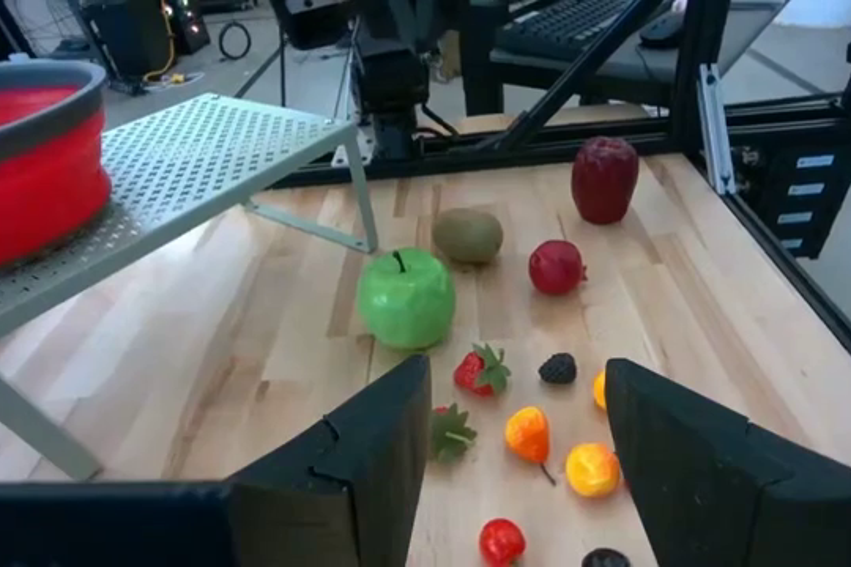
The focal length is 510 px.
Q1. Which way should I jog the tool to line it up with the perforated rack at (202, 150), left or right?
A1. left

Q2. from the fingertips, is the kiwi under 80 centimeters away
A2. Yes.

Q3. What would it take, sideways and vertically, for the arm to point at the red bowl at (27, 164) (cm)? Digits only. Use signs: + is left and up.
A3. [24.5, 2.6]

Q4. sideways offset the dark berry vs gripper
Give it in cm. Digits only. Positive means left.
A4. -5.1

Q5. Still short of the red bowl after the jaws advance 8 centimeters straight ahead?
A5. Yes.

Q6. How far to the left or right of where the gripper is pointing is the strawberry (cm)? Digits only. Count left as positive.
A6. 0.6

Q7. If the hand keeps moving straight where it points, how far until the fingertips are level with the green apple at (407, 296) (cm)? Digits only.
A7. 25.5

Q8. How much space is there between your fingertips and the red apple at (605, 177) (cm)? Digits only.
A8. 42.2

